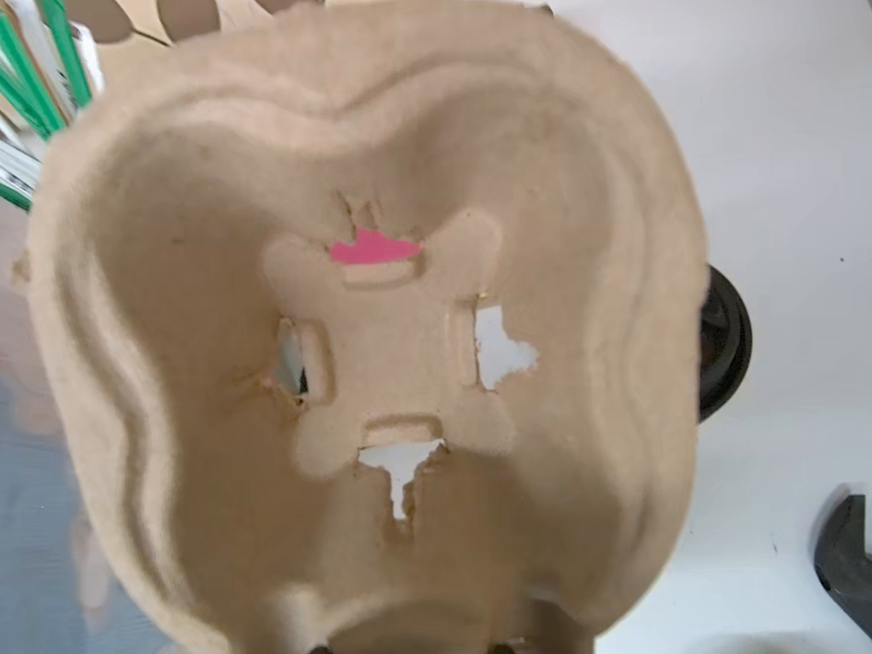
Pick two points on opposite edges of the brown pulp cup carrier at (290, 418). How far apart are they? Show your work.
Physical size ~ 9.5 cm
Endpoints: (62, 417), (696, 420)
Apparent size = sqrt((696 - 62)**2 + (420 - 417)**2) = 634 px
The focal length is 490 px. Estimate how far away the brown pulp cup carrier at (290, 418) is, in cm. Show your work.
Depth = focal length * physical size / apparent size = 490 * 9.5 / 634 = 7.3 cm
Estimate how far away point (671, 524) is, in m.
0.079
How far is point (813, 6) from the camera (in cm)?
39.5
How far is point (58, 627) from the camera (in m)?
0.152
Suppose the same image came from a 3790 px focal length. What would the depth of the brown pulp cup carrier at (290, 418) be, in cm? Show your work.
Depth = focal length * physical size / apparent size = 3790 * 9.5 / 634 = 56.8 cm
